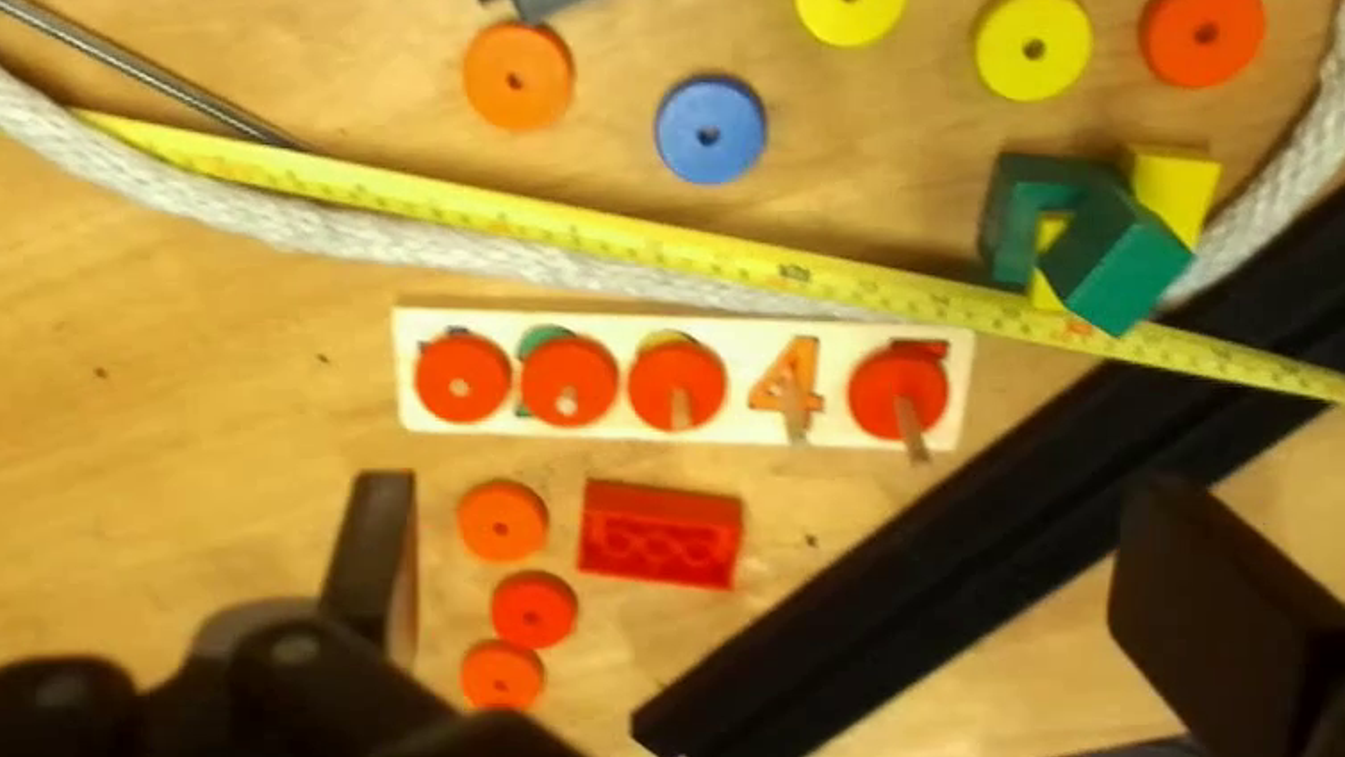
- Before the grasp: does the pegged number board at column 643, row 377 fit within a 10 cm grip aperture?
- yes
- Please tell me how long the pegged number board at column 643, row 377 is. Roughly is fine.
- around 22 cm
